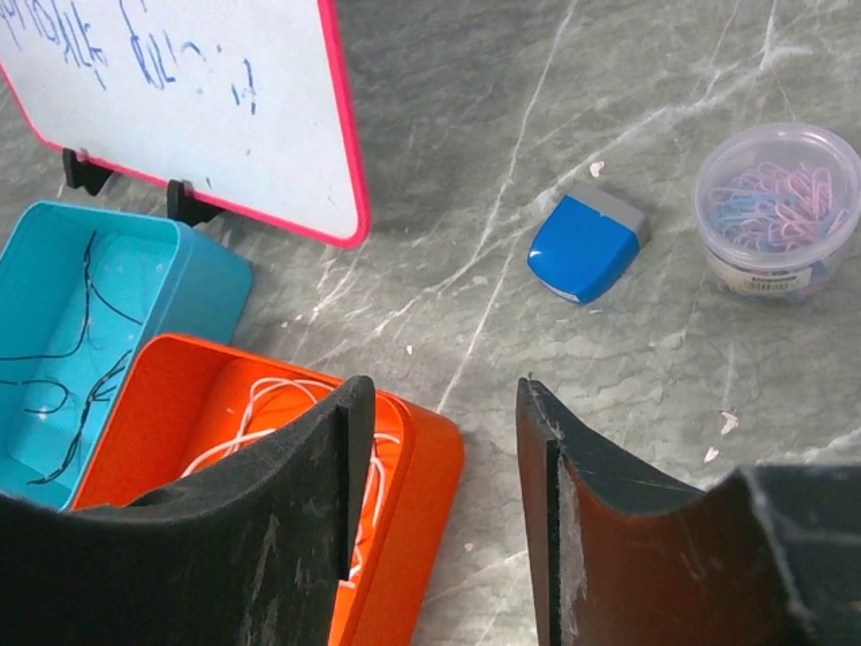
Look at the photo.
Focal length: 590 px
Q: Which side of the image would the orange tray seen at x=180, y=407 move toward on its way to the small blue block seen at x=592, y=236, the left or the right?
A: right
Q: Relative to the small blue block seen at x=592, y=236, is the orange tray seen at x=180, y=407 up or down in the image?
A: down
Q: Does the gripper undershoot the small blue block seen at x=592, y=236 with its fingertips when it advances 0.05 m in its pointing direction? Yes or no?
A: yes
